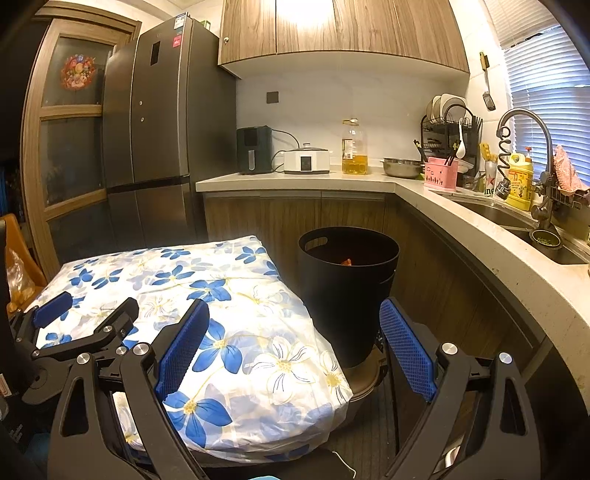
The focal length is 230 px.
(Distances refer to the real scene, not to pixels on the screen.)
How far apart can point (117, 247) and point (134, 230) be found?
0.986 feet

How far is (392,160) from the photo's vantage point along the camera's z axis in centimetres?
120.4

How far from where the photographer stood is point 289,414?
0.733ft

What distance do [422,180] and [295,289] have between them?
3.392ft

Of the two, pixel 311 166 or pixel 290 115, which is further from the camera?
pixel 290 115

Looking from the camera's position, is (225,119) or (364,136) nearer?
(364,136)

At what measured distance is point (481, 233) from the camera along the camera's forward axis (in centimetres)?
28.9

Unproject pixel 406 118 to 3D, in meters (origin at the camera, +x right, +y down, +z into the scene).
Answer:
(0.768, -0.840, 1.260)

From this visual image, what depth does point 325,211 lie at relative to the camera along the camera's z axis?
1039 millimetres

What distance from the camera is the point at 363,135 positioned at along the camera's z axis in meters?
1.188

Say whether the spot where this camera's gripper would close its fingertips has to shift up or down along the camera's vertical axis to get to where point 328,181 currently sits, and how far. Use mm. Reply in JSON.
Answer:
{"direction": "up", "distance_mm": 302}

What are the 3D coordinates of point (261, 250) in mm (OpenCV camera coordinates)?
(-93, 26, 659)

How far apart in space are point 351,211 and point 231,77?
1.238m

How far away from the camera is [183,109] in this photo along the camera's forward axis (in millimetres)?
871

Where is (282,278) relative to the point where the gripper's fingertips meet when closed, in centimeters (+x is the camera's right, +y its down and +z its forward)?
(-6.0, 15.7, 107.5)

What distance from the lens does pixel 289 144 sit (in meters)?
1.464

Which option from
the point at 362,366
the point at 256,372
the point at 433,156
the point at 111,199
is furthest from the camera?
the point at 433,156

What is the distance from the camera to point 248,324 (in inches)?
13.83

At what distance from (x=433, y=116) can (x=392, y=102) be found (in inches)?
13.46

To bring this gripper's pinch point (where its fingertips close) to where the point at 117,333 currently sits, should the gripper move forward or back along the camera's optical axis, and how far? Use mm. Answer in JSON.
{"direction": "back", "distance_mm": 28}

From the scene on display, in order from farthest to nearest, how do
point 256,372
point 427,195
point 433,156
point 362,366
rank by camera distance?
point 433,156
point 427,195
point 362,366
point 256,372

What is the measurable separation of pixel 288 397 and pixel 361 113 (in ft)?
5.168

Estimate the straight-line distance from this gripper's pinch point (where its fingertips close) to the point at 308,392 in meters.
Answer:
0.194

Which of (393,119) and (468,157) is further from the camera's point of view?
(393,119)

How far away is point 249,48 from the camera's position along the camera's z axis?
0.954 m

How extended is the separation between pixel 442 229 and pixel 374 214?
52.5 centimetres

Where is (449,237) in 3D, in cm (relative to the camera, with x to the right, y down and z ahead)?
(36.6, -0.9, 44.6)
